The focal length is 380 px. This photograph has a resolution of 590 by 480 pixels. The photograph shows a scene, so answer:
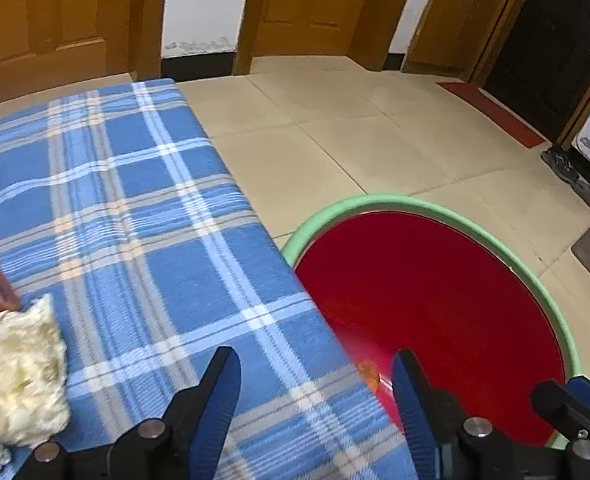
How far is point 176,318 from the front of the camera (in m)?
0.18

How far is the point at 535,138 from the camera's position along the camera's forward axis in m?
2.06

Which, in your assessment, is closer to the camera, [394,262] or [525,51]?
[394,262]

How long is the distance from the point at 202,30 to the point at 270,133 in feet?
1.93

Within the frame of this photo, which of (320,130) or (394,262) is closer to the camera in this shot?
(394,262)

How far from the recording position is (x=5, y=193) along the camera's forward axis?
8.12 inches

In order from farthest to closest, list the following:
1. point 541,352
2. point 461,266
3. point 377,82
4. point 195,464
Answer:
point 377,82
point 461,266
point 541,352
point 195,464

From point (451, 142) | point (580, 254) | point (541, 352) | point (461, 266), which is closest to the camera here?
point (541, 352)

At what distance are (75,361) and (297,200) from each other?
987 millimetres

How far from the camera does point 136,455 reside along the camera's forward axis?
0.07 metres

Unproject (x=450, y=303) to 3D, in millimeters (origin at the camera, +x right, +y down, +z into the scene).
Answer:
(156, 63, 350)

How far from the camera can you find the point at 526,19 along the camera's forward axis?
1.97 metres

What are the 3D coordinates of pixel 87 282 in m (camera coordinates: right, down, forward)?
(-0.112, 0.021, 0.179)

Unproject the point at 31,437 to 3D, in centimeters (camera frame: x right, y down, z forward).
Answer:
(-10.3, 7.2, 10.2)

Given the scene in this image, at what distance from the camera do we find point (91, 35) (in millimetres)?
1274

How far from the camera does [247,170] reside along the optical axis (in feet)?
3.84

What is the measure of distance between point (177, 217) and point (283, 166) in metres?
1.02

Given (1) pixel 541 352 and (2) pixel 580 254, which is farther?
(2) pixel 580 254

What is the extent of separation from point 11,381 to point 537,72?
2.94 m

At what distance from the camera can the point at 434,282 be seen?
1.139ft

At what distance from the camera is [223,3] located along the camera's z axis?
52.24 inches

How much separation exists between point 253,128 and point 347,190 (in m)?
0.43

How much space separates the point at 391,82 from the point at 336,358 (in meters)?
2.14
